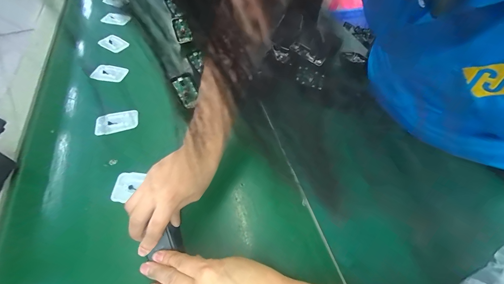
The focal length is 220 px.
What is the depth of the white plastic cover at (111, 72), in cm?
45.1
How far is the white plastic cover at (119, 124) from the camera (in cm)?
37.8
